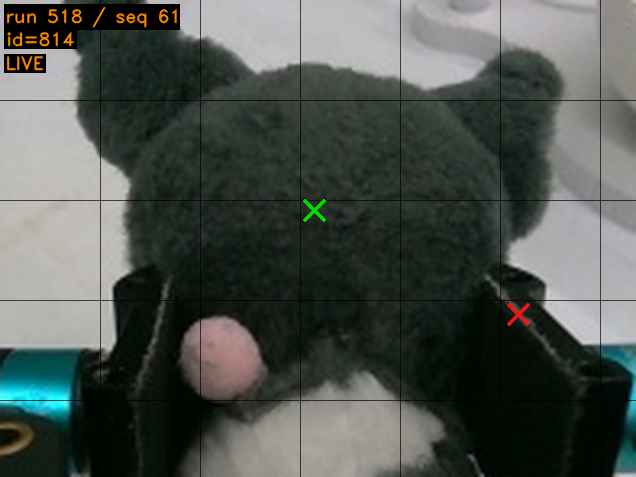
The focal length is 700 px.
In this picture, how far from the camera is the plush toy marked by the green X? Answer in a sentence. The range from the camera to the plush toy marked by the green X is 78 mm.
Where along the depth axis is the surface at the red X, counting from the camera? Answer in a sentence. In this image, the depth of the surface at the red X is roughly 82 mm.
